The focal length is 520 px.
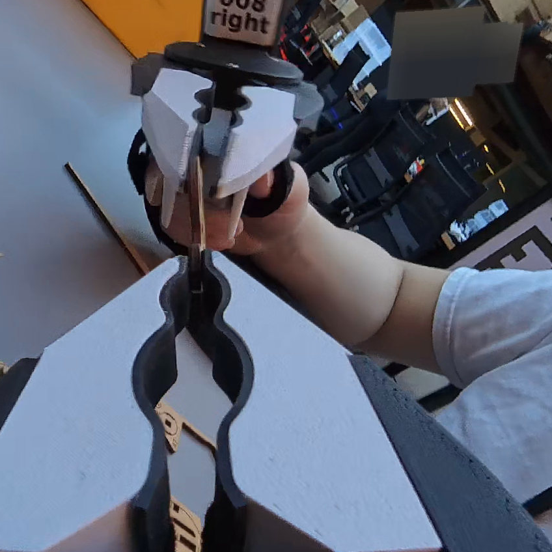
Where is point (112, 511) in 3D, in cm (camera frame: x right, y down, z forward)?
(-2.2, 3.1, 6.5)

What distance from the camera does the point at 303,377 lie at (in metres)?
0.092

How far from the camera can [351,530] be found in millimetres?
67

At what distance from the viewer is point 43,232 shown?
0.792 ft

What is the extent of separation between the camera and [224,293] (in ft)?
0.377

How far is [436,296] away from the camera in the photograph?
489 millimetres

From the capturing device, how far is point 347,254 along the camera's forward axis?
1.483ft

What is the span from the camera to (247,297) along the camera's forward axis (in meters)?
0.113

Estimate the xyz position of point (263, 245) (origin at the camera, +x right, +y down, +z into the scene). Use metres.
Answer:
(-0.011, -0.021, 0.369)

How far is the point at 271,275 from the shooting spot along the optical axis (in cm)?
41.2

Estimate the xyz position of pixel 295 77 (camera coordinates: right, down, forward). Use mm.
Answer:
(7, -97, 269)

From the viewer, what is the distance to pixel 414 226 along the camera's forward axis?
8.522 feet
